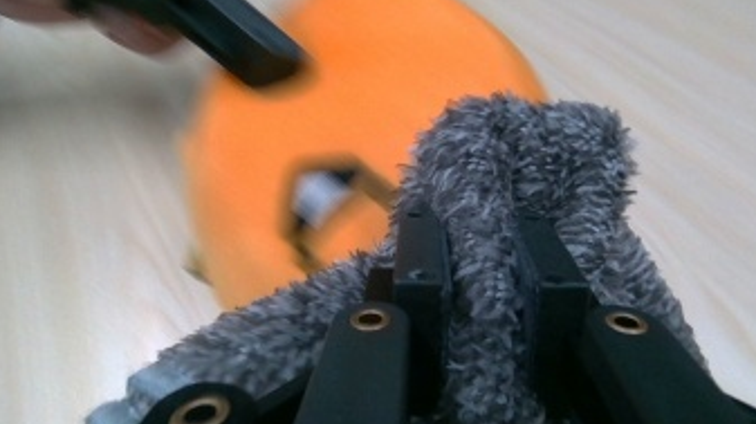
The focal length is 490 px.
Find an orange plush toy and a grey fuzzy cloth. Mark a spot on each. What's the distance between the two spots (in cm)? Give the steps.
Orange plush toy: at (297, 144), depth ≈ 14.2 cm
Grey fuzzy cloth: at (512, 155), depth ≈ 10.7 cm
Difference across the image ≈ 5.6 cm
Depth difference = 14.2 - 10.7 = 3.5 cm
Straight-line distance = √(difference across the image² + depth difference²) = √(5.6² + 3.5²) = 6.6 cm
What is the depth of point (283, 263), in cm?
13.4
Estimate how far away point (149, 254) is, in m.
0.212
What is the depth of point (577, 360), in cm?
7.1
